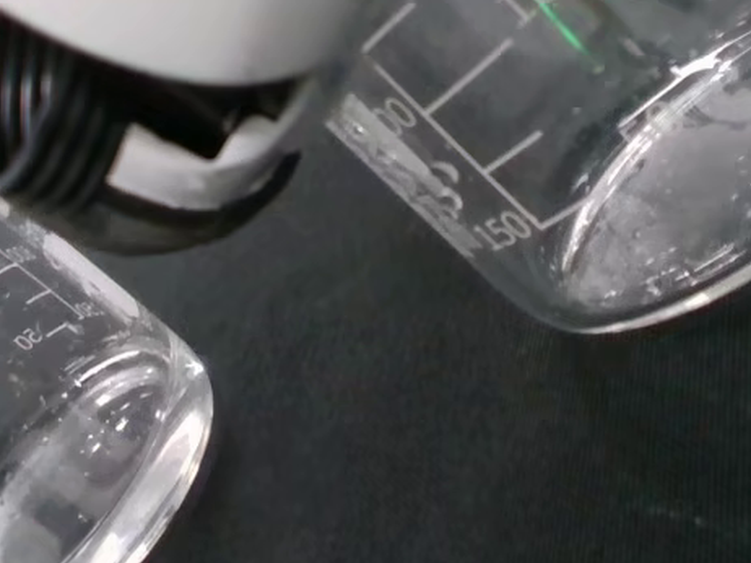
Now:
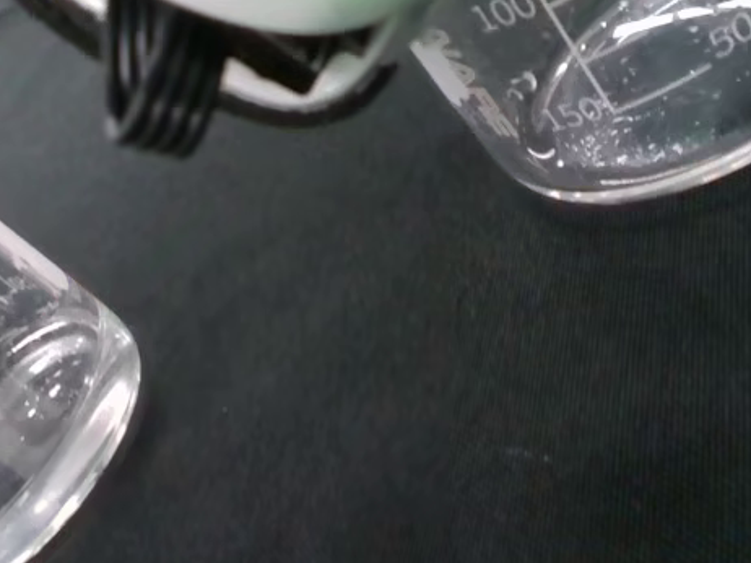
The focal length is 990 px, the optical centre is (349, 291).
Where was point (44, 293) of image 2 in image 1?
[114, 321]
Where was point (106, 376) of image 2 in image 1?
[176, 409]
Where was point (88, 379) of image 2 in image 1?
[160, 414]
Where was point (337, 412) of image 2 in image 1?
[437, 456]
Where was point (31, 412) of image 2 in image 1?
[96, 446]
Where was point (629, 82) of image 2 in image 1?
moved
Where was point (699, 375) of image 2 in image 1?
out of view
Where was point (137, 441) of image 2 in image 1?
[210, 482]
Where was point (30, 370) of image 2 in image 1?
[96, 402]
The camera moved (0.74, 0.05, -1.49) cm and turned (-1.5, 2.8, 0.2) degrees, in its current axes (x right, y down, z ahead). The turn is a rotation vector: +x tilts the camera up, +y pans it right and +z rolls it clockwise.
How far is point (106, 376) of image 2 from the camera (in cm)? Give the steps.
In image 1: (176, 409)
Lens distortion: small
Without the rotation = (176, 409) rotated by (1.5, -2.8, -0.2) degrees = (127, 385)
Shift in x = 127 - 106 = 21 px
Pixels from centre = 127 - 349 = -222 px
Depth = (focal length · move right - pixels from centre · move ahead) / shift = (990 · 0.74 - (-222) · (-1.49)) / 21 = (732.6 - 330.78) / 21 = 401.82 / 21 = 19.1 cm
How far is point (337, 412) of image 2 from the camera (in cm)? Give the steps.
In image 1: (437, 456)
Lens distortion: small
Without the rotation = (437, 456) rotated by (1.5, -2.8, -0.2) degrees = (389, 429)
Shift in x = 389 - 337 = 52 px
Pixels from centre = 389 - 349 = 40 px
Depth = (focal length · move right - pixels from centre · move ahead) / shift = (990 · 0.74 - 40 · (-1.49)) / 52 = (732.6 - (-59.6)) / 52 = 792.2 / 52 = 15.2 cm
